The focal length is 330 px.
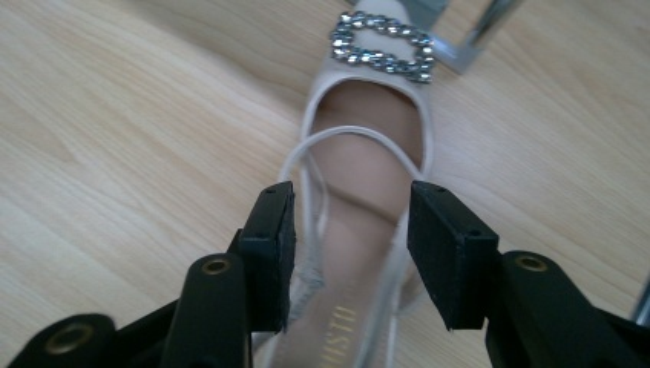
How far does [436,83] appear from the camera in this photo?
220 millimetres

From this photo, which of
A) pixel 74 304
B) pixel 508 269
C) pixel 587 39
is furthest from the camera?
pixel 587 39

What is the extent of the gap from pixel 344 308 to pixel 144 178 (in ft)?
0.47

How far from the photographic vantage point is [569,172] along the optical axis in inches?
8.49

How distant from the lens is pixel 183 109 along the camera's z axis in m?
0.21

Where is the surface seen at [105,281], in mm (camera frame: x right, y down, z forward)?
(-127, 57, 192)

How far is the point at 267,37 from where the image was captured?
21.9 centimetres

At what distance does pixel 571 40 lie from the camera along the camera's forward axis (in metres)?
0.23

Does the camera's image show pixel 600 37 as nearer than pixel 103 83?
No

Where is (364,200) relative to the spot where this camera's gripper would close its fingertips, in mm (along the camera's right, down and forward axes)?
(15, 3, 91)

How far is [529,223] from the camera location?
8.24 inches

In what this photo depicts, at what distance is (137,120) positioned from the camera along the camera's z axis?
0.21 meters

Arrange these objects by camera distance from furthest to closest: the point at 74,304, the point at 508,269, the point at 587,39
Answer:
the point at 587,39 → the point at 74,304 → the point at 508,269

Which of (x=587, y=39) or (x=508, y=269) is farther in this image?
(x=587, y=39)

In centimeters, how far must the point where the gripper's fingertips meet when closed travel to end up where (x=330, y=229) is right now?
9.2

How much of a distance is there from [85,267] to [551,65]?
32.3cm

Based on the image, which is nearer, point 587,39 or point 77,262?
point 77,262

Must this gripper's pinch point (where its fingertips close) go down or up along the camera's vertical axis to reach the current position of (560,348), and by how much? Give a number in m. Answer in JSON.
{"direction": "down", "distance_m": 0.018}

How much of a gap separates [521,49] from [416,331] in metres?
0.20

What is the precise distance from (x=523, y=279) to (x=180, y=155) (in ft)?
0.64

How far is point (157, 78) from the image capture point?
210 mm

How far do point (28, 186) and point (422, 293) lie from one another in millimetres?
243

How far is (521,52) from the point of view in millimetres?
226

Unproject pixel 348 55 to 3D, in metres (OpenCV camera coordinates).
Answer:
(0.015, -0.079, 0.205)

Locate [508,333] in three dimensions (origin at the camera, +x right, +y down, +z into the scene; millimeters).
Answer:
(36, 29, 64)

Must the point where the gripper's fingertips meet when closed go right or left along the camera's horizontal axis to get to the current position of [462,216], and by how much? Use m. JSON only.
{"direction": "right", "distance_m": 0.023}
